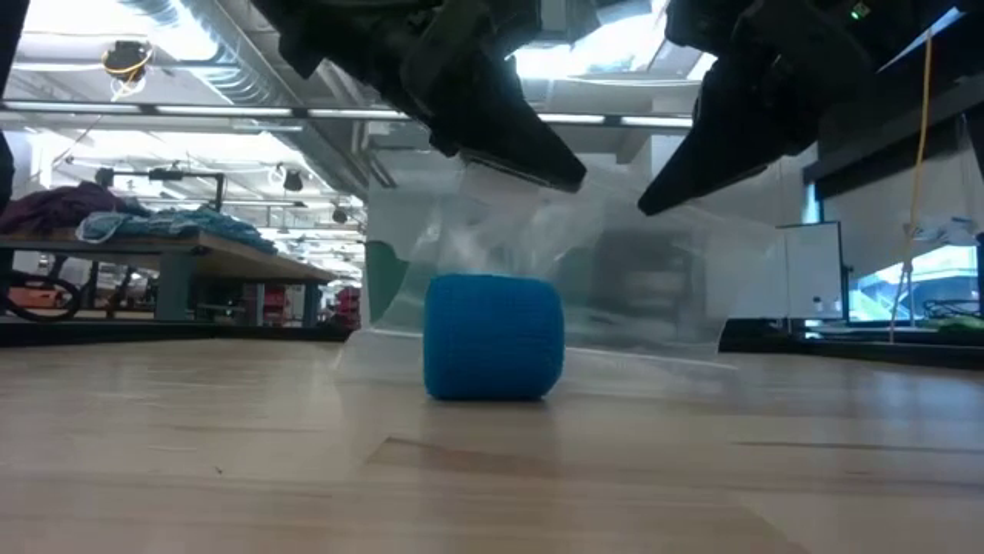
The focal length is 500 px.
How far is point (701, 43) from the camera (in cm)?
31.1
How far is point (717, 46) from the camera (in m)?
0.305
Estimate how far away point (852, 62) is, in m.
0.194
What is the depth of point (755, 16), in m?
0.204
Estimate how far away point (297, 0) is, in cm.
34.0
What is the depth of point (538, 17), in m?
0.331
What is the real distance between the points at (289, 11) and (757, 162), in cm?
31.6
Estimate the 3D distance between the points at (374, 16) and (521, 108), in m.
0.112
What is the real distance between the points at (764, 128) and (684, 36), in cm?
9.8
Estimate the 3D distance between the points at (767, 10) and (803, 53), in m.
0.023
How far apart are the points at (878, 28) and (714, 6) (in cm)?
7.9
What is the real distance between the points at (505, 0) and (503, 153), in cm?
9.4
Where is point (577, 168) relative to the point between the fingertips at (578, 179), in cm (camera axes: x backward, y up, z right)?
1.6, 0.3, -0.4
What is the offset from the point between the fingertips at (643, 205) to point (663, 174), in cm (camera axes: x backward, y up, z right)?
1.7, 1.5, 0.7
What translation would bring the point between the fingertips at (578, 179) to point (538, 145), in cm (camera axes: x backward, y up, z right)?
2.0, 1.6, -2.7
